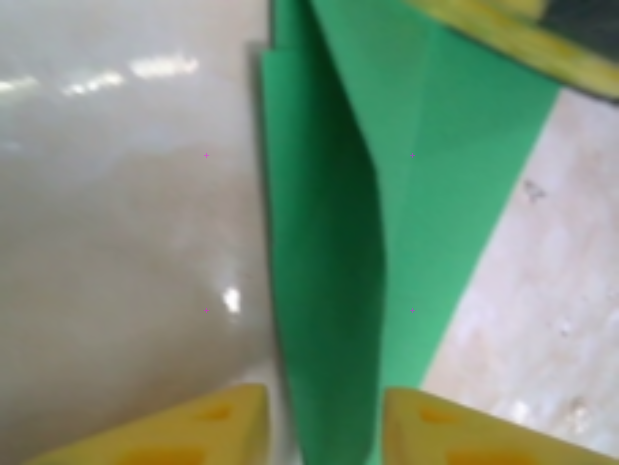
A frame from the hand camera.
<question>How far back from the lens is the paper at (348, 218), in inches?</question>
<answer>Around 4.3 inches.</answer>
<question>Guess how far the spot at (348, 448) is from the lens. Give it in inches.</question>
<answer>Around 4.4 inches.</answer>
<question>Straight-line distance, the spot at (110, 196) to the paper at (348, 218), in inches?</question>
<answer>Around 1.8 inches.</answer>
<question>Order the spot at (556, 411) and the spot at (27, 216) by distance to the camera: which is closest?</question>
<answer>The spot at (27, 216).</answer>
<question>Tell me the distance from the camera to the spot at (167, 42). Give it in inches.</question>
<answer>Around 3.2 inches.</answer>
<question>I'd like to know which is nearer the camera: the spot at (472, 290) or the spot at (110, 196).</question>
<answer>The spot at (110, 196).</answer>
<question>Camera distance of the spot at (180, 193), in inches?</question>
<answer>Around 3.5 inches.</answer>
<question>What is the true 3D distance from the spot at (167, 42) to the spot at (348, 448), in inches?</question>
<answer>Around 3.2 inches.</answer>
